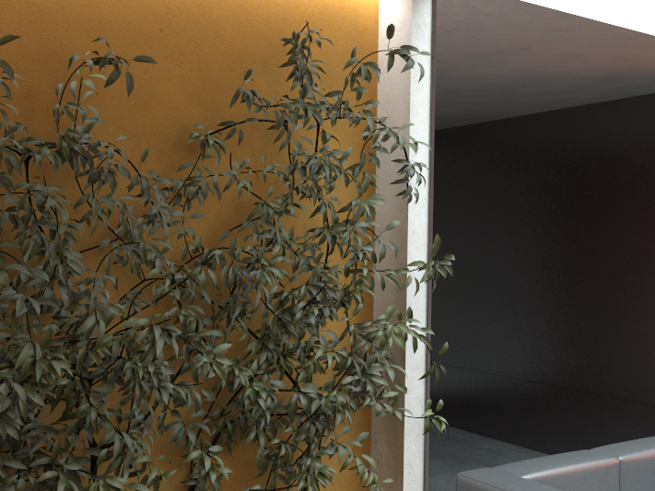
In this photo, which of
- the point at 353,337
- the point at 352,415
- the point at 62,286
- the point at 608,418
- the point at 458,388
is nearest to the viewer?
the point at 62,286

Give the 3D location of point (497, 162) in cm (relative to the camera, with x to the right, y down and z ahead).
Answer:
(160, -78, 763)

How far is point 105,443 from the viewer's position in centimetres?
296

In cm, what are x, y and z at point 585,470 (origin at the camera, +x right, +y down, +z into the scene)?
(134, 117, 421)

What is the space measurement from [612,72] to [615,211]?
1371 millimetres

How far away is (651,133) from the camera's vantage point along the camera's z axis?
6232 millimetres

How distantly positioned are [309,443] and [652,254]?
397 cm

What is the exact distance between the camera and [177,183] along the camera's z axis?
3132 mm

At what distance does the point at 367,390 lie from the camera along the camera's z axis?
10.9ft

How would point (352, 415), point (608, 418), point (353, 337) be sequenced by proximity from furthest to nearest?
point (608, 418)
point (352, 415)
point (353, 337)

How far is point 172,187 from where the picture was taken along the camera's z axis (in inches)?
124

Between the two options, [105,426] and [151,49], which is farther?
[151,49]

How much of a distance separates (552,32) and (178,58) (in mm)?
2308

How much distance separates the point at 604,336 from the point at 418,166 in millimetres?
3762

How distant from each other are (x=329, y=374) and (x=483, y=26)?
7.00ft

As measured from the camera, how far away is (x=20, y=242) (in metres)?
2.76

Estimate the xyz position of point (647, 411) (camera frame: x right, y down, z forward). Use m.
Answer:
(2.46, 1.28, 6.23)

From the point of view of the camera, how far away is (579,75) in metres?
5.66

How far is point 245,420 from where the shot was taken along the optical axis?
11.2 feet

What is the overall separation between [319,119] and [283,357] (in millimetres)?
977

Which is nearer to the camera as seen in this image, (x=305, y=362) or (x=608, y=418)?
(x=305, y=362)

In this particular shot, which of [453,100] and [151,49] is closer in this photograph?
[151,49]

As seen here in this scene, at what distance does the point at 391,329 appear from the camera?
335 centimetres
